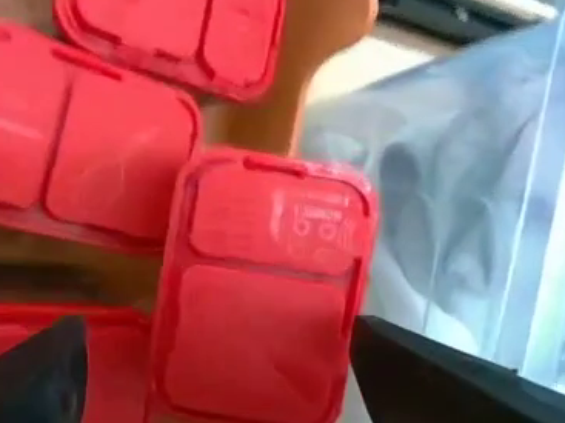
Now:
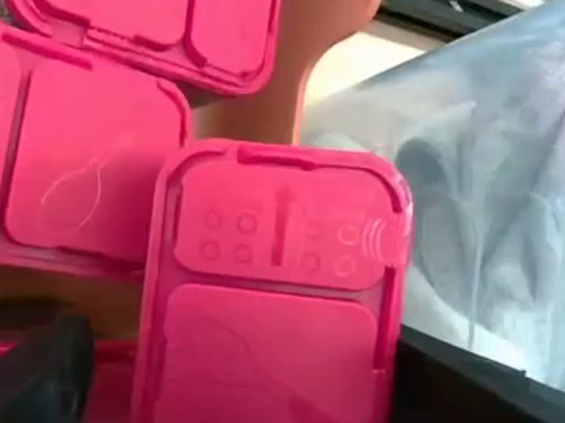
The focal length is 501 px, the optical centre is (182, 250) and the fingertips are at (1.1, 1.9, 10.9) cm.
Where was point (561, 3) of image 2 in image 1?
[529, 33]
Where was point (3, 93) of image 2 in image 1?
[51, 97]
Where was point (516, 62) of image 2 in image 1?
[489, 80]
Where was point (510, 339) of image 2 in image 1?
[463, 320]
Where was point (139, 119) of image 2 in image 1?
[157, 122]
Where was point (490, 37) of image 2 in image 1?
[474, 55]
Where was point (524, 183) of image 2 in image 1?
[483, 189]
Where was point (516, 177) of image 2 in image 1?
[477, 183]
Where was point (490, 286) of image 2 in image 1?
[449, 275]
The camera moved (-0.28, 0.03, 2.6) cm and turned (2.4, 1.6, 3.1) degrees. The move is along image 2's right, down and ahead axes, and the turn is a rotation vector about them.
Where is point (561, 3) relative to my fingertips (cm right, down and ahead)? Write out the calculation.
Same point in image 1: (529, 33)
Lens distortion: small
Without the rotation = (529, 33) rotated by (-2.4, -1.6, -3.1) degrees = (492, 44)
Disparity in x = 492 - 561 = -69 px
Pixels from centre = 492 - 182 = 310 px
Depth = (focal length * move right - pixels from centre * move ahead) / disparity = (501 * (-0.28) - 310 * 2.6) / (-69) = (-140.28 - 806) / (-69) = -946.28 / (-69) = 13.7 cm
Right of the camera = (x - centre x) * depth / focal length = (561 - 182) * 13.7 / 501 = 10.4 cm
Down from the camera = (y - centre y) * depth / focal length = (3 - 250) * 13.7 / 501 = -6.8 cm
From the fingertips = (right, down, depth) - fingertips = (10.4, -6.8, 13.7) - (1.1, 1.9, 10.9) = (9.3, -8.7, 2.8) cm
Between the fingers? no
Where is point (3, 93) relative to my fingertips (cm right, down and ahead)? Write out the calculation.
Same point in image 1: (51, 97)
Lens distortion: small
Without the rotation = (51, 97) rotated by (-2.4, -1.6, -3.1) degrees = (30, 126)
Disparity in y = 126 - 93 = 33 px
Pixels from centre = 126 - 250 = -124 px
Depth = (focal length * move down - pixels from centre * move ahead) / disparity = (501 * 0.03 - (-124) * 2.6) / 33 = (15.03 - (-322.4)) / 33 = 337.43 / 33 = 10.2 cm
Right of the camera = (x - centre x) * depth / focal length = (3 - 182) * 10.2 / 501 = -3.6 cm
Down from the camera = (y - centre y) * depth / focal length = (93 - 250) * 10.2 / 501 = -3.2 cm
From the fingertips = (right, down, depth) - fingertips = (-3.6, -3.2, 10.2) - (1.1, 1.9, 10.9) = (-4.7, -5.1, -0.7) cm
Between the fingers? no
